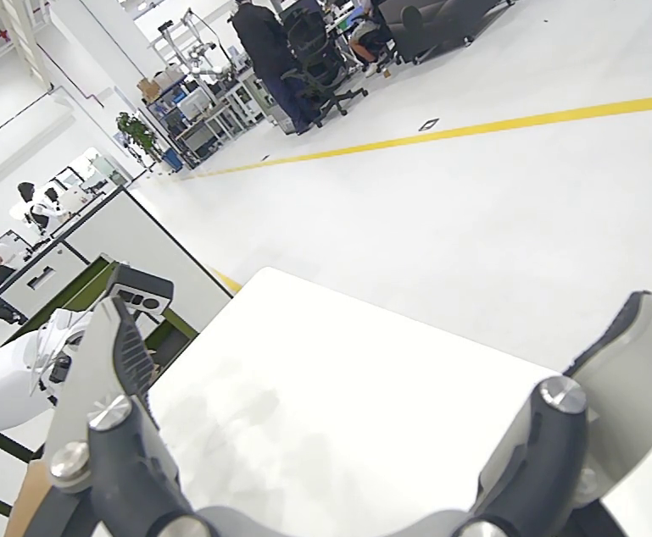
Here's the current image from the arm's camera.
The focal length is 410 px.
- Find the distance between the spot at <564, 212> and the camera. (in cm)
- 136 cm, roughly.
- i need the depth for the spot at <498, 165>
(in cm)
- That's 182 cm.
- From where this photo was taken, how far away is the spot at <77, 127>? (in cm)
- The depth is 630 cm.
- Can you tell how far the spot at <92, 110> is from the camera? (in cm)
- I'd say 611 cm.
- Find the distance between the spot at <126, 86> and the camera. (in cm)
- Looks like 527 cm.
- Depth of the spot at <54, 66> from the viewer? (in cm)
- Somewhere near 595 cm.
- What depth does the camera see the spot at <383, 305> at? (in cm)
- 160 cm from the camera.
